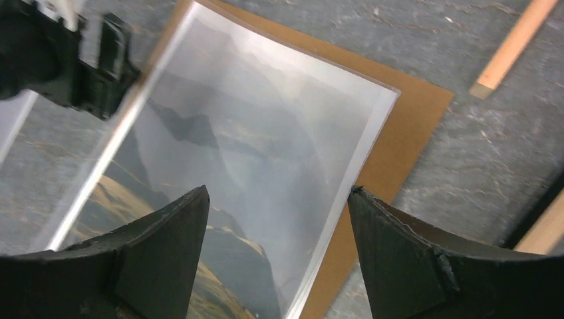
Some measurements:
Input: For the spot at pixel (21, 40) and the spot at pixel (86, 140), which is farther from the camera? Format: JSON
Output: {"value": "spot at pixel (86, 140)"}
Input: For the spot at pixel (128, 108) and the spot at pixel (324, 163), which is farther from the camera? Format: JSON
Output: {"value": "spot at pixel (128, 108)"}
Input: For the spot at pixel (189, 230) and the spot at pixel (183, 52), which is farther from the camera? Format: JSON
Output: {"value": "spot at pixel (183, 52)"}
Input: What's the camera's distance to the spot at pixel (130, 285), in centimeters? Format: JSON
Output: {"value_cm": 7.2}
